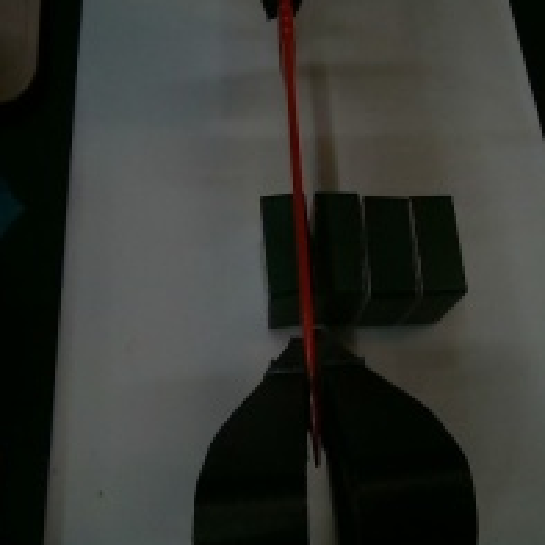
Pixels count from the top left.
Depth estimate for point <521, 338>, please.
around 19.2 cm
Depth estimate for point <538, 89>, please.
around 23.2 cm
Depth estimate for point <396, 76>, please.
around 23.5 cm
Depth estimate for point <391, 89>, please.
around 23.3 cm
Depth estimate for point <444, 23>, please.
around 24.5 cm
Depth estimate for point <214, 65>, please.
around 23.6 cm
